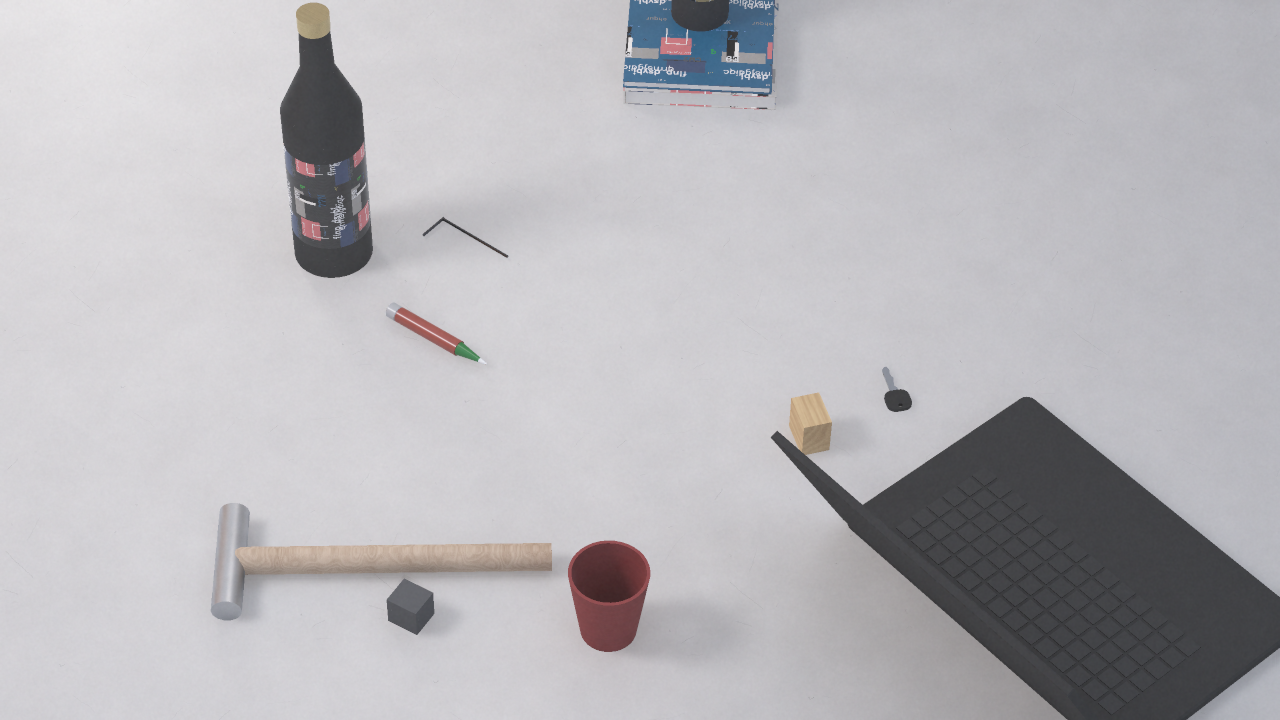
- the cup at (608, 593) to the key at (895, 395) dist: 36 centimeters
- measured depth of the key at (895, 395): 269 centimeters
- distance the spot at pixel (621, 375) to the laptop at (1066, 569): 46 centimeters
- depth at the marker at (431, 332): 272 centimeters
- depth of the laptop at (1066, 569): 254 centimeters
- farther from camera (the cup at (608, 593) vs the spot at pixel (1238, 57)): the spot at pixel (1238, 57)
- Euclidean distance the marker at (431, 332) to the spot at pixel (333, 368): 10 centimeters
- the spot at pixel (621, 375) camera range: 271 centimeters
